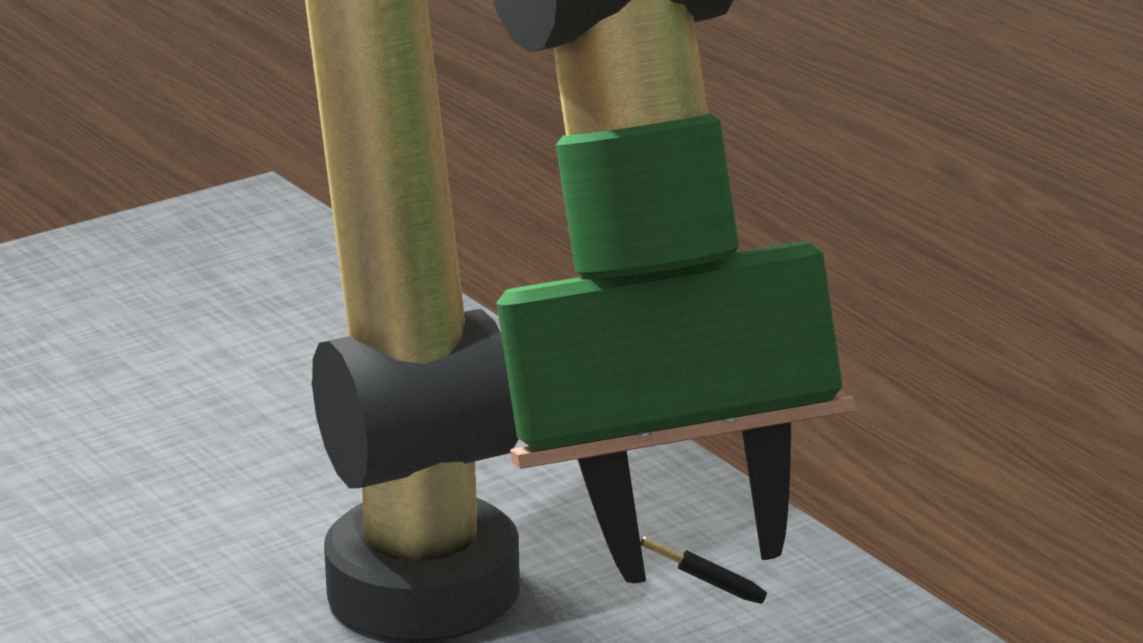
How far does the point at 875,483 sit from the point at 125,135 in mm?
1221

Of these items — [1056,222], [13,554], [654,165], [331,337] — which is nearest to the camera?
[654,165]

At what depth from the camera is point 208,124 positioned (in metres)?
3.96

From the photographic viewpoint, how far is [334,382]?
1.52 meters

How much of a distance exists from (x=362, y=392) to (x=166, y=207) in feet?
1.81

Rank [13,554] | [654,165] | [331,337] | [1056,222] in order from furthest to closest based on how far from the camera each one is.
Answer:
[1056,222] > [331,337] > [13,554] > [654,165]

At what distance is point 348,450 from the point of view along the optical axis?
1.52 m

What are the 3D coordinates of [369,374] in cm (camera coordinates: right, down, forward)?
(-9.3, 2.4, 150.1)

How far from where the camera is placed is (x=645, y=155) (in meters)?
1.23

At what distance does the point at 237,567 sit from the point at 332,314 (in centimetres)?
28.9

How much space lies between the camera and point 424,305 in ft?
4.94

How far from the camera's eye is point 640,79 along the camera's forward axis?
1.23m

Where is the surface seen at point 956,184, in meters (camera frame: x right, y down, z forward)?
(0.443, -0.157, 3.762)

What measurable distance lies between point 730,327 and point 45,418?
61.8cm

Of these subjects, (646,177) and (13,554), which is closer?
(646,177)

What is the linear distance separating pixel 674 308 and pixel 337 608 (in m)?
0.38

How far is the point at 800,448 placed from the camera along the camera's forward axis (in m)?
3.19

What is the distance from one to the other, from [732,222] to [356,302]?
30.7cm

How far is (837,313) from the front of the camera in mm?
3457

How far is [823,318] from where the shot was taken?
126.1 cm

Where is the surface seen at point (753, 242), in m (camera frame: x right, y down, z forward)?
(0.201, -0.087, 3.625)

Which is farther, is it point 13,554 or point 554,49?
point 13,554

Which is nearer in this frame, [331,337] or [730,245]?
[730,245]
